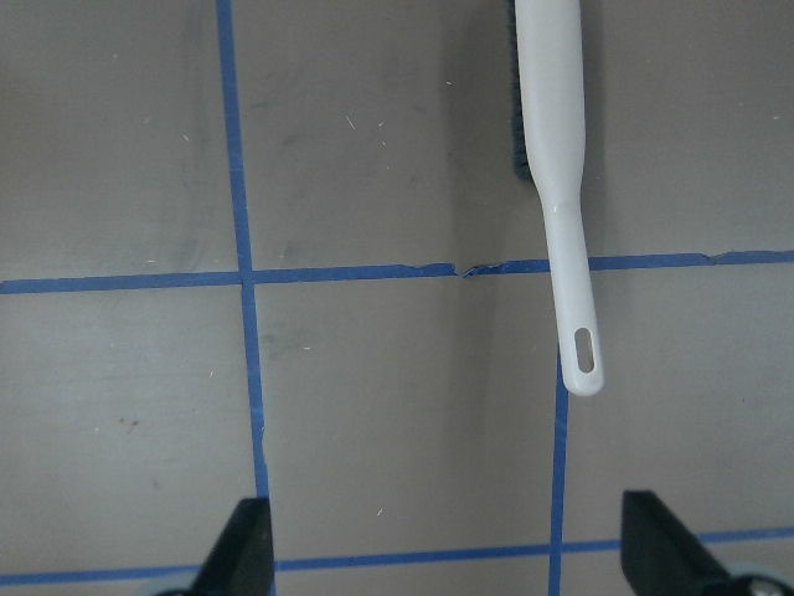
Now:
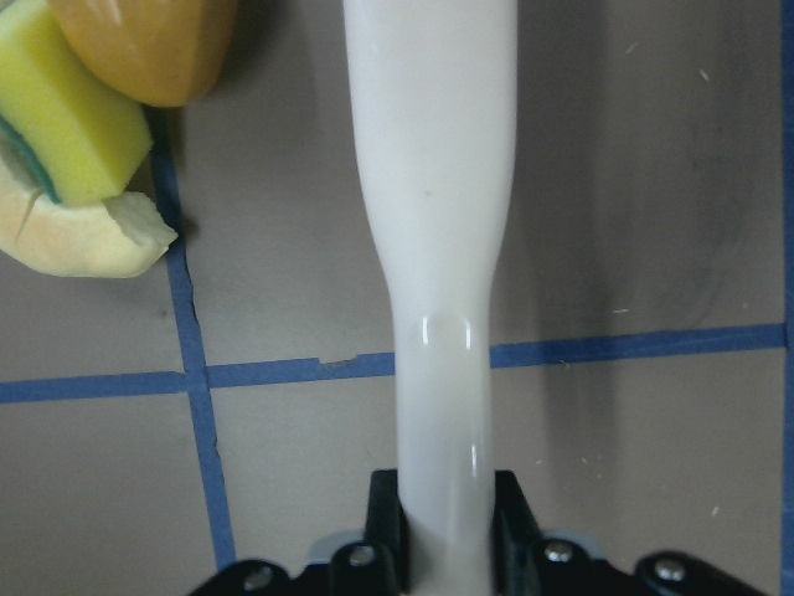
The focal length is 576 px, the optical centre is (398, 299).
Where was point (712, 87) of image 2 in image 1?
[189, 144]
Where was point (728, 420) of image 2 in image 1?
[216, 324]
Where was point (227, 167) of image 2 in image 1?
out of view
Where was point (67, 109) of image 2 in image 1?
out of view
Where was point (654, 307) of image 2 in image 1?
[170, 260]
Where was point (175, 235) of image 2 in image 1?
out of view
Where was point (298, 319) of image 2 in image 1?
out of view
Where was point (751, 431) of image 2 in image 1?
[228, 331]
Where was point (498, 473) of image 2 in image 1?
on the gripper
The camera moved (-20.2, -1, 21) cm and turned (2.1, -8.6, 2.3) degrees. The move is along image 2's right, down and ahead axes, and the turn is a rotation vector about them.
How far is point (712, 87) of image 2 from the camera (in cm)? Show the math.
In image 1: (189, 144)
Lens distortion: small
Corrected for the turn = (189, 144) rotated by (-2.1, 8.6, -2.3) degrees = (279, 179)
Shift in x = 279 − 712 = -433 px
Pixels from centre = 279 − 398 = -119 px
Depth = (focal length × move right − pixels from centre × move ahead) / shift = (576 × (-20.2) − (-119) × 21) / (-433) = (-11635.2 − (-2499)) / (-433) = -9136.2 / (-433) = 21.1 cm
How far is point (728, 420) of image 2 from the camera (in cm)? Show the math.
In image 1: (216, 324)
Lens distortion: small
Corrected for the turn = (216, 324) rotated by (-2.1, 8.6, -2.3) degrees = (309, 349)
Shift in x = 309 − 728 = -419 px
Pixels from centre = 309 − 398 = -89 px
Depth = (focal length × move right − pixels from centre × move ahead) / shift = (576 × (-20.2) − (-89) × 21) / (-419) = (-11635.2 − (-1869)) / (-419) = -9766.2 / (-419) = 23.3 cm
